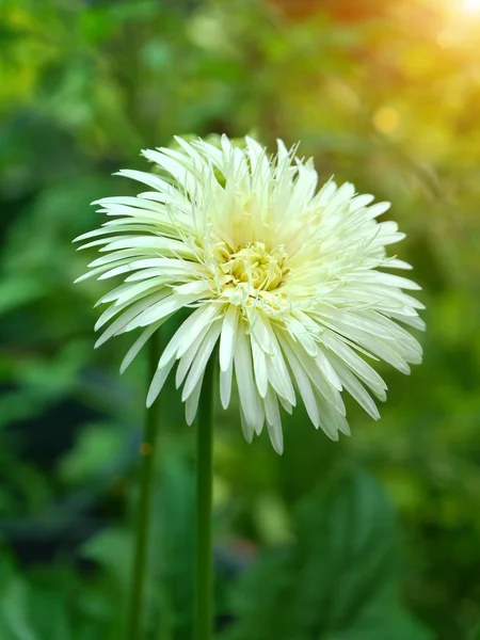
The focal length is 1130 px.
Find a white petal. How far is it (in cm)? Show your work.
Position in the image: (202, 358)
Opposite edges: (182, 399), (219, 321)
Size in pixels = √((219 − 182)² + (399 − 321)²) = 86 px
Physical size ≈ 2.3 cm
Distance from the camera = focal length × physical size / size in pixels = 1130 × 2.3 / 86 = 30.2 cm
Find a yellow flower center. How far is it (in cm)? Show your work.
Position in the image: (256, 267)
Opposite edges: (222, 264), (287, 269)
Size in pixels = √((287 − 222)² + (269 − 264)²) = 65 px
Physical size ≈ 1.9 cm
Distance from the camera = focal length × physical size / size in pixels = 1130 × 1.9 / 65 = 33.0 cm
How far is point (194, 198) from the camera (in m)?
0.323
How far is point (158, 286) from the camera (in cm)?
31.2
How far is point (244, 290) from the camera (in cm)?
31.5
